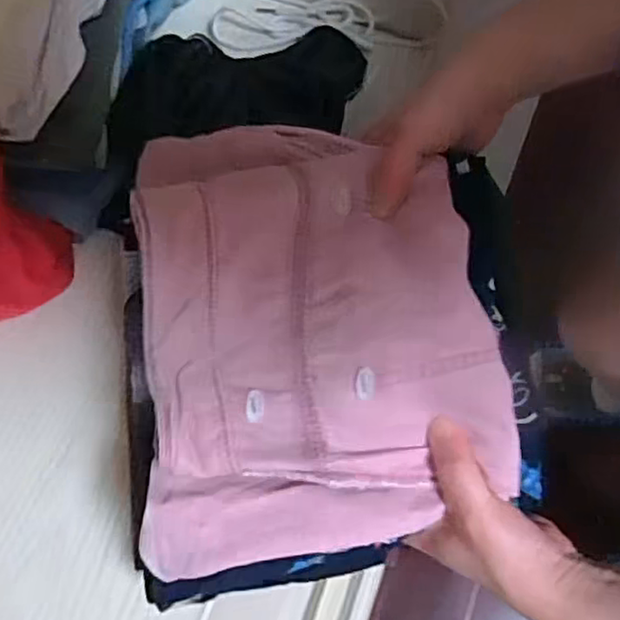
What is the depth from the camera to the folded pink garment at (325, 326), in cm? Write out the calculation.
Edges: (314, 130), (314, 554)
Physical span across the view ≈ 24.7 cm
Span in pixels = 554 - 130 = 424 px
Focal length ≈ 640 px
Depth = focal length × physical span / span in pixels = 640 × 24.7 / 424 = 37.3 cm
